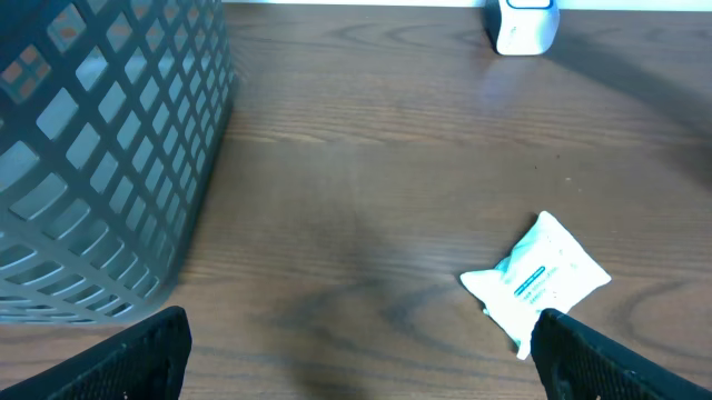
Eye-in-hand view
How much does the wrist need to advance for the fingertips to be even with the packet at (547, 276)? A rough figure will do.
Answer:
8 in.
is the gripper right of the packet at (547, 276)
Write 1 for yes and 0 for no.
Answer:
0
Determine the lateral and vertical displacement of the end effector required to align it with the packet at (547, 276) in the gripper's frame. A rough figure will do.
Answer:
Right 7 in, down 5 in.
